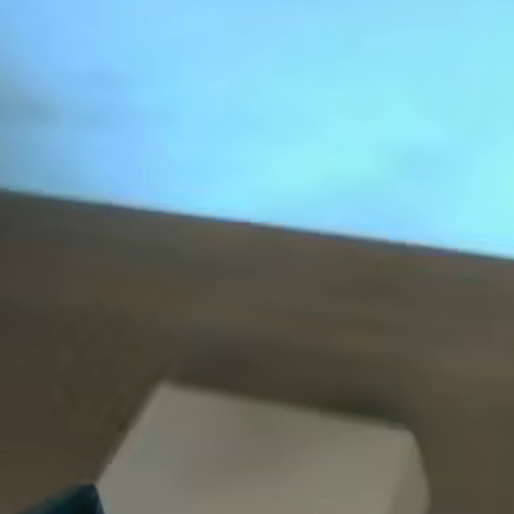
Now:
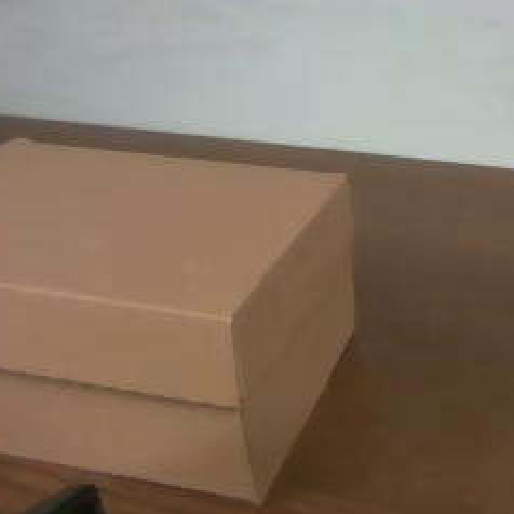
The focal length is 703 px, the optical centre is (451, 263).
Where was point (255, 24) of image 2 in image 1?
[320, 151]
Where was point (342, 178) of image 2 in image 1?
[408, 432]
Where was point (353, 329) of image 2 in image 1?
[427, 496]
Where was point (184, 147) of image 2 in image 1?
[271, 246]
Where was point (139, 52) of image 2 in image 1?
[221, 166]
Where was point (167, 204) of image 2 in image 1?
[286, 482]
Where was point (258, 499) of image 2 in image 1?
out of view
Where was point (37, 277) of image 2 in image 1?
out of view
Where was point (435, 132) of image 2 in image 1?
[487, 234]
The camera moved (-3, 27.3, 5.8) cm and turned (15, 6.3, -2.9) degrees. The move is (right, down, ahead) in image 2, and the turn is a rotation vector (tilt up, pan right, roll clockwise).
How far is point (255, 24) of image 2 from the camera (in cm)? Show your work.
In image 1: (320, 151)
Lens distortion: small
Corrected for the turn = (320, 151) rotated by (-15, -6.3, 2.9) degrees = (240, 327)
Disparity in y = 327 - 24 = 303 px
Pixels from centre = 327 - 263 = 64 px
Depth = (focal length * move down - pixels from centre * move ahead) / disparity = (703 * 27.3 - 64 * 5.8) / 303 = (19191.9 - 371.2) / 303 = 18820.7 / 303 = 62.1 cm
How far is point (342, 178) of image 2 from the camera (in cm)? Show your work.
In image 1: (408, 432)
Lens distortion: small
Corrected for the turn = (408, 432) rotated by (-15, -6.3, 2.9) degrees = (306, 644)
Disparity in y = 644 - 178 = 466 px
Pixels from centre = 644 - 263 = 381 px
Depth = (focal length * move down - pixels from centre * move ahead) / disparity = (703 * 27.3 - 381 * 5.8) / 466 = (19191.9 - 2209.8) / 466 = 16982.1 / 466 = 36.4 cm
